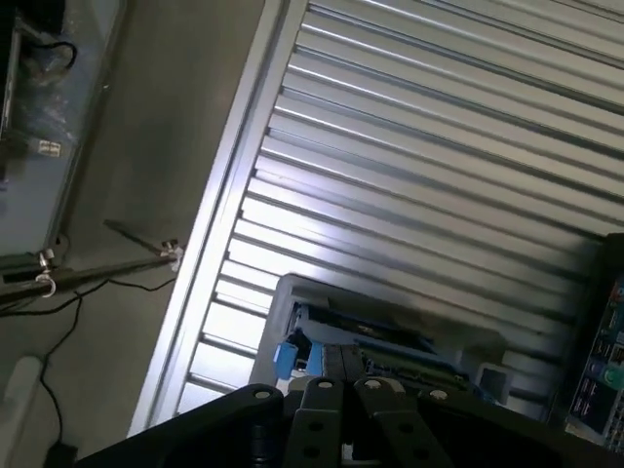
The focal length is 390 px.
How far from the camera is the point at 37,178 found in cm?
102.8

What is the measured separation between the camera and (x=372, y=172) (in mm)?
351

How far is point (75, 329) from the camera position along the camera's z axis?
1.19 metres

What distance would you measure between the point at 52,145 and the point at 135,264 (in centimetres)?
63.3

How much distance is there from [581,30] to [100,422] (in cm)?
145.6

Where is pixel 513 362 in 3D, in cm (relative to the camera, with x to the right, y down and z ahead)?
(18.8, 11.5, 35.4)

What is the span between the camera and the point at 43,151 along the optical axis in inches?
40.08

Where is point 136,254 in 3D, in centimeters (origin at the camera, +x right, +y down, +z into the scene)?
(-54.1, 5.1, 118.6)

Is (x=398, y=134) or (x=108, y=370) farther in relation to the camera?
(x=108, y=370)

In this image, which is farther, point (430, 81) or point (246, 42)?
point (246, 42)

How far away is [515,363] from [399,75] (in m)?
0.29

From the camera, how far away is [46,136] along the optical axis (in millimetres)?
1015

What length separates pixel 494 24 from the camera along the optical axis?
34.8 centimetres

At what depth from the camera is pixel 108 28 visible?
1046 millimetres

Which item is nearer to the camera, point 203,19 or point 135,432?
point 135,432

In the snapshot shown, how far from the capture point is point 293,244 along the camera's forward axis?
352mm

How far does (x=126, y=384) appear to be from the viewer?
119.0 cm

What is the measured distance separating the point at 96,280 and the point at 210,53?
91.8 centimetres

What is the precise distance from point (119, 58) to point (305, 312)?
4.108ft

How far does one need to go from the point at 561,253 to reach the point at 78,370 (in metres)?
1.34

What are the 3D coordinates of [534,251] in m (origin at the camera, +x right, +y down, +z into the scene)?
(0.205, 0.012, 0.350)
